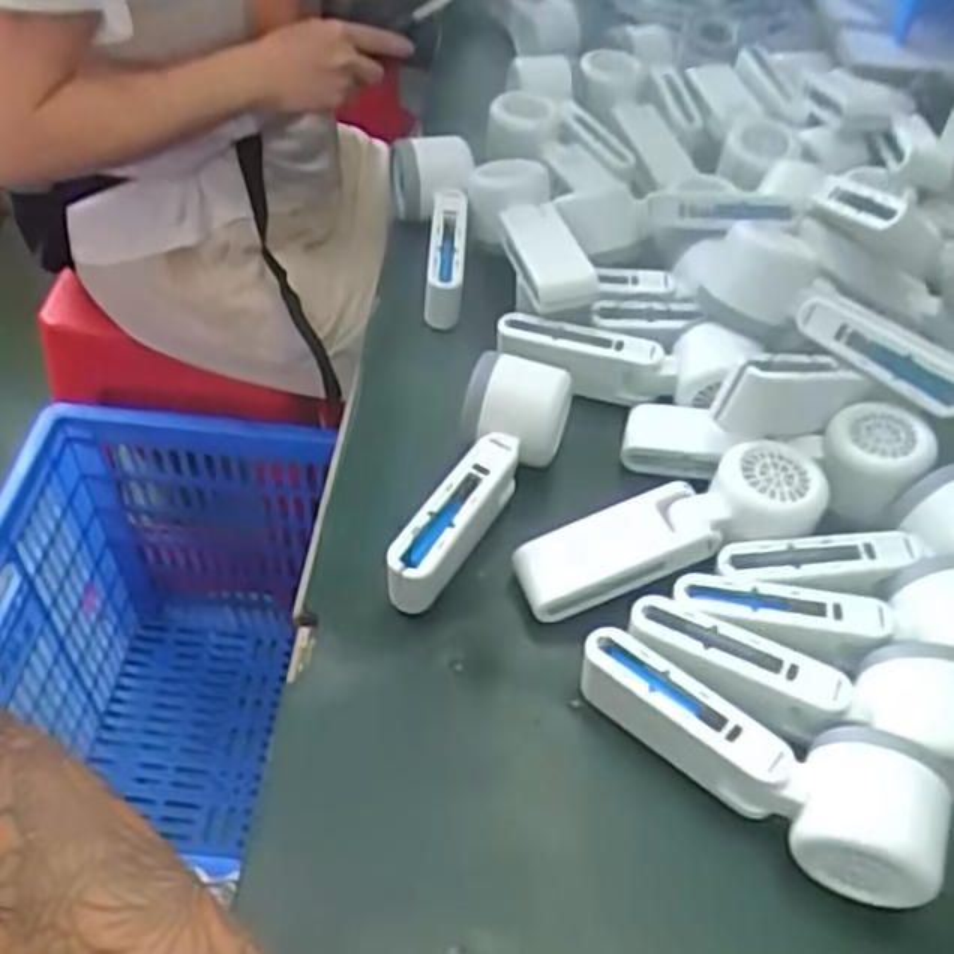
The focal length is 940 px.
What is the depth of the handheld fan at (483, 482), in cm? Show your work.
Endpoints: (536, 361), (416, 614)
Actual size ≈ 15.2 cm
Size in the image = √((536 - 416)² + (614 - 361)²) = 280 px
Distance = focal length · actual size / size in the image = 940 · 15.2 / 280 = 51.0 cm
